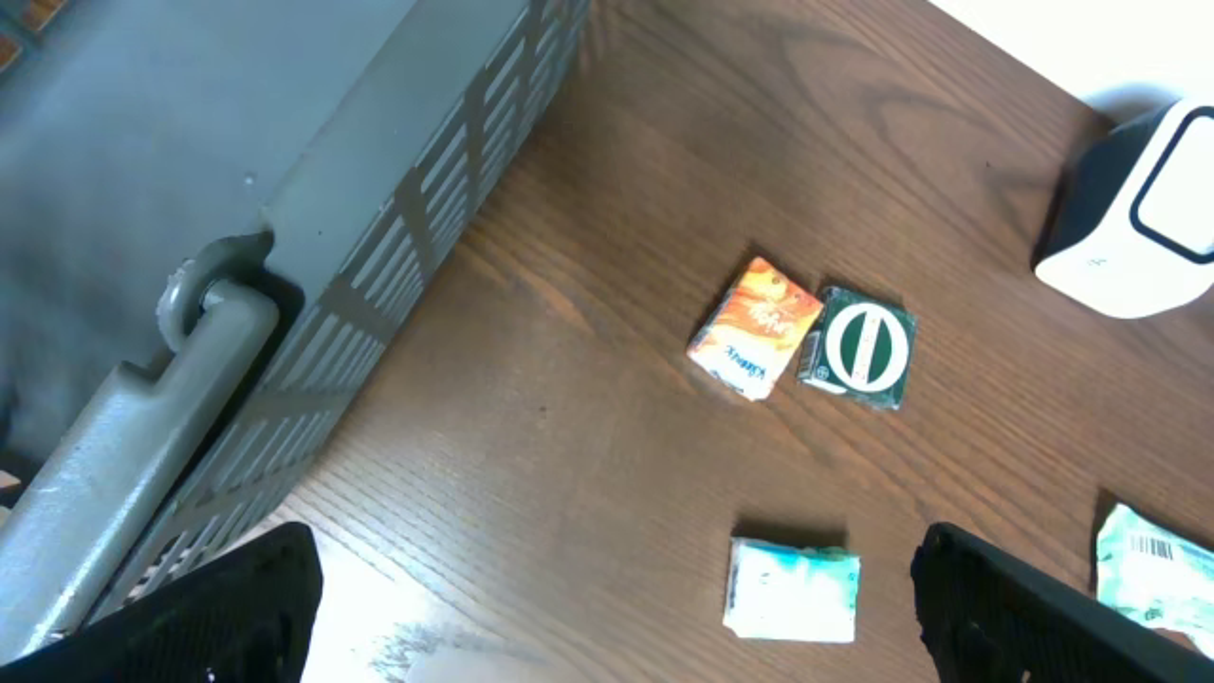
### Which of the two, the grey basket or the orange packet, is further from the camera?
My answer is the orange packet.

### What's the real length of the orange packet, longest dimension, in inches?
I'd put the orange packet at 2.9in.

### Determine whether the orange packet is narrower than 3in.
Yes

